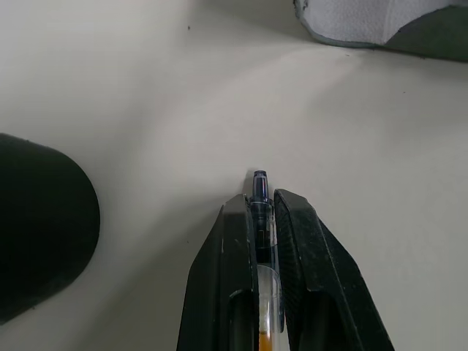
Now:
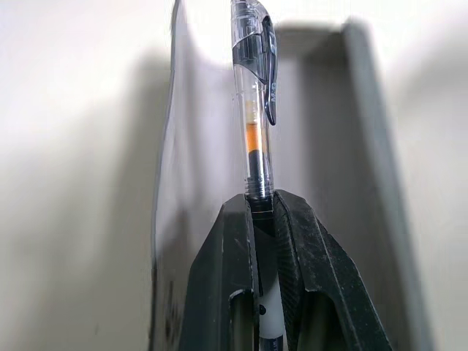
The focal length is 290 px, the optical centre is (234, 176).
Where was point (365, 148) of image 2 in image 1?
out of view
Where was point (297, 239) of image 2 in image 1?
on the gripper
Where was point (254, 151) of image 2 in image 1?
moved
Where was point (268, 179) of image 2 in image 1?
moved
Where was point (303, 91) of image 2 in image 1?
out of view
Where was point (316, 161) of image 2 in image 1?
out of view
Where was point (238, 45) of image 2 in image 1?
moved
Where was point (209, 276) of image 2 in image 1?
on the gripper
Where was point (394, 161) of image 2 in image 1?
out of view
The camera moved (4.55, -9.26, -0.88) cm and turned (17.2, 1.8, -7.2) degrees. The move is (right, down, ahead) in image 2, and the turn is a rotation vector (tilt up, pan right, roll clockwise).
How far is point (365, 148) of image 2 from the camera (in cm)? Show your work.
In image 1: out of view, so can't triangulate
Estimated depth ≈ 15.3 cm
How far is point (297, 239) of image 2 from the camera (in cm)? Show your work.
In image 1: it moves with the camera, so can't triangulate
Estimated depth ≈ 6.8 cm
